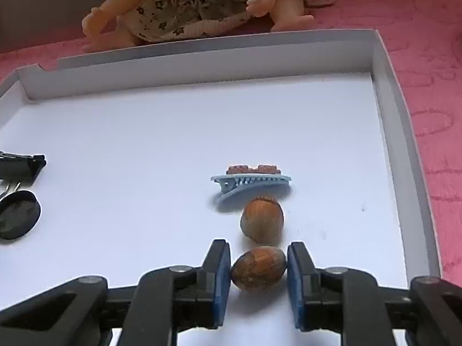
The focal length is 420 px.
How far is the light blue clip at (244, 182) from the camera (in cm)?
21.0
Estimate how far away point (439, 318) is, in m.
0.07
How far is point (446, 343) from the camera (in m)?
0.06
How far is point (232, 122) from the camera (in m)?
0.26
